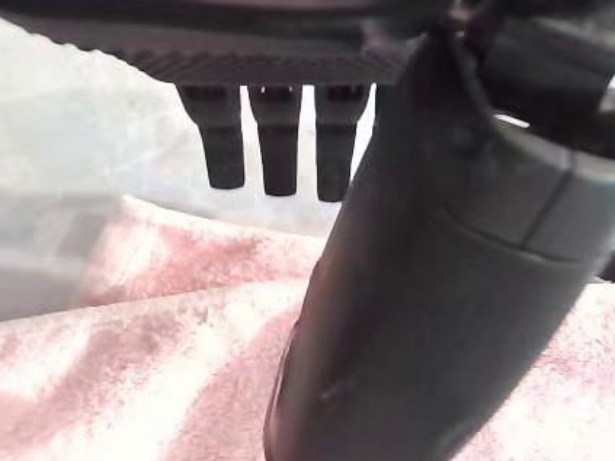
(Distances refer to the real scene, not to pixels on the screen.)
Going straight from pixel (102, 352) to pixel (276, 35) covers 0.175 m.
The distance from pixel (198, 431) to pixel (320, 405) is 0.124 m.
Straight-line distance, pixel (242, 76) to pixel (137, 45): 0.022 m.
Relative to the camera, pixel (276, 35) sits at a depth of 0.051 m.
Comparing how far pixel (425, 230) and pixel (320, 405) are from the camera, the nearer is pixel (425, 230).
